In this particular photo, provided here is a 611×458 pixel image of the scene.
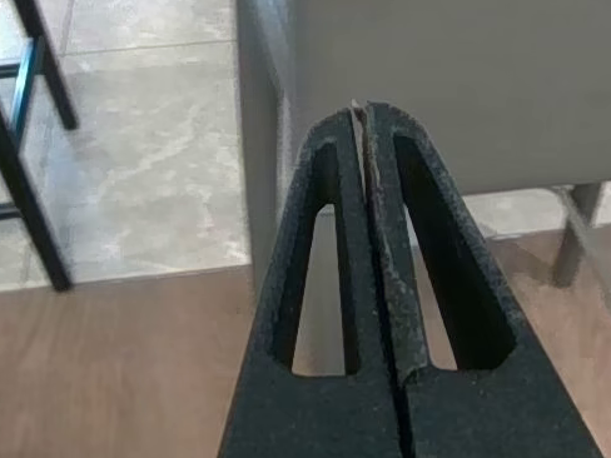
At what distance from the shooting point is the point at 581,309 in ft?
3.317

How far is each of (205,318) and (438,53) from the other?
29.11 inches

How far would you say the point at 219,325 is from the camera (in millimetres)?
1002

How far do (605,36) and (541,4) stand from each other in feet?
0.115

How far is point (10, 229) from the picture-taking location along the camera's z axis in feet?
3.694

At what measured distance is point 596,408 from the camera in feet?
2.996

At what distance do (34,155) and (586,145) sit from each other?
104.4cm

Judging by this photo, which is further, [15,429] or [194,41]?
[194,41]

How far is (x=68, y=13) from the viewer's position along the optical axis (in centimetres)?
159.2

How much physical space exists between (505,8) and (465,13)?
0.052ft

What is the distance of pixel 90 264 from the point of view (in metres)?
1.075

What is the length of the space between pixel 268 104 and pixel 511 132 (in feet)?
1.440

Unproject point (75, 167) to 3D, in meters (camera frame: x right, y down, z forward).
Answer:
(-0.351, -0.096, 1.229)

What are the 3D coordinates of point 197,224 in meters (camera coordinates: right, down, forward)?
(-0.151, -0.008, 1.132)

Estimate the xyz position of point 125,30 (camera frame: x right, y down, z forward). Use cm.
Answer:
(-34.7, -38.4, 152.9)

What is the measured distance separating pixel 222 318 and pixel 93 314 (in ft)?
0.530

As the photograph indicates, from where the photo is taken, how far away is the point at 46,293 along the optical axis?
3.412ft

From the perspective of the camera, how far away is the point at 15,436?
2.918 ft

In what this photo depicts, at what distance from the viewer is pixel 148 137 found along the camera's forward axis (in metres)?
1.282
